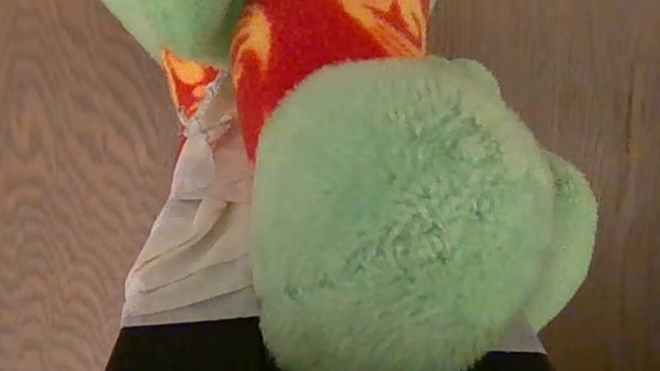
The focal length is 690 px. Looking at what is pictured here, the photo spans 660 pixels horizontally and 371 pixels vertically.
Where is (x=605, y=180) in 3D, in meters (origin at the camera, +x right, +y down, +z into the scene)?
(0.236, -0.006, 0.636)

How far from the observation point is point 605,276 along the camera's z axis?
25.32 inches

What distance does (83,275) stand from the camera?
60.9cm

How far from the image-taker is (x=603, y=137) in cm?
63.5

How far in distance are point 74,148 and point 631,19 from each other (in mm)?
504

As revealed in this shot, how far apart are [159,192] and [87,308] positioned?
12.6cm

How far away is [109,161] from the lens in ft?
1.969

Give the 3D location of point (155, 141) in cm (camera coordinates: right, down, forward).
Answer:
(-15.7, -3.9, 60.2)

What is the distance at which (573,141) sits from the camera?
63.2 cm

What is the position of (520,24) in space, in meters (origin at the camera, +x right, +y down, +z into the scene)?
(0.164, -0.142, 0.619)

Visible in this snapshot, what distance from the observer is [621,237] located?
64.3 centimetres

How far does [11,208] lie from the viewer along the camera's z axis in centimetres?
59.8

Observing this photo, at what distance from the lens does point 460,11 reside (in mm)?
613

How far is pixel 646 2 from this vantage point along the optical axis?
627mm
